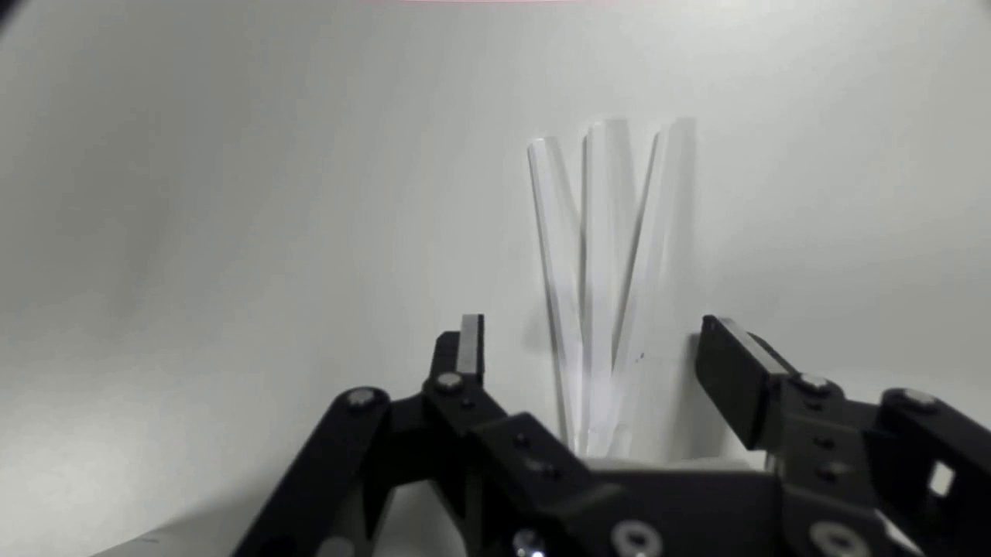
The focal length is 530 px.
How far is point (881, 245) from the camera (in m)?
0.158
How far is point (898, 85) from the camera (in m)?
0.159
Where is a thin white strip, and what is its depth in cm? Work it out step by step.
Position in the image: (552, 190)
Endpoints: (547, 137), (584, 429)
Size in pixels = √((584 − 547)² + (429 − 137)²) = 294 px
True size ≈ 9.7 cm
Distance from the camera = focal length × true size / size in pixels = 530 × 9.7 / 294 = 17.5 cm
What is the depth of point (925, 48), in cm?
15.8
